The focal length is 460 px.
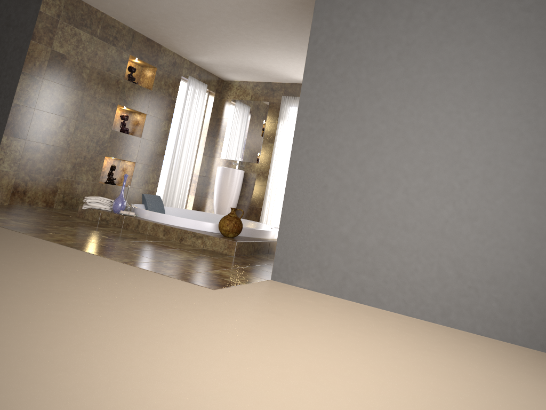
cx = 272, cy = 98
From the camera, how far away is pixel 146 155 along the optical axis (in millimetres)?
6828

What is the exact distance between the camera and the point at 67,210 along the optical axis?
5524 mm

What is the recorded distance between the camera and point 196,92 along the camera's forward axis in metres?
7.76

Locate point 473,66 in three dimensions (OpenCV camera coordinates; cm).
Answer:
(129, -21, 297)

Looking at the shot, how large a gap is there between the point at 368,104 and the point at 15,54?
4.08 m

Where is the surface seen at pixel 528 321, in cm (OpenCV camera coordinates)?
(139, 121, 250)

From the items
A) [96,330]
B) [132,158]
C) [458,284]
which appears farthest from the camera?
[132,158]

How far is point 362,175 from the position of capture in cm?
310

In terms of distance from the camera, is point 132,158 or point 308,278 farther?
point 132,158

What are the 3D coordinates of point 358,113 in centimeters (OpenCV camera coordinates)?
(60, 10, 323)

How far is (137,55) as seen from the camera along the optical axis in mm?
6546

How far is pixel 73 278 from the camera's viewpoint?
2284 millimetres

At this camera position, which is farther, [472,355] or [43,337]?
[472,355]

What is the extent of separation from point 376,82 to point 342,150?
536 mm

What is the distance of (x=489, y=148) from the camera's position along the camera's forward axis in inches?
111

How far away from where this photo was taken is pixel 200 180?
317 inches

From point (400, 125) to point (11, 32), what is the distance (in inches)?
179

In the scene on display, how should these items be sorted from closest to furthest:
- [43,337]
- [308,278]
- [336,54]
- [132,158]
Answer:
[43,337] → [308,278] → [336,54] → [132,158]

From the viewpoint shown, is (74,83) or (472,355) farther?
(74,83)

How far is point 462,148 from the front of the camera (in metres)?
2.88

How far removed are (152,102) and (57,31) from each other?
1.86m

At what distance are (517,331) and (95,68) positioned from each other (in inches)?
206

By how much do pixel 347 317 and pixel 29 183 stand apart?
13.6 ft
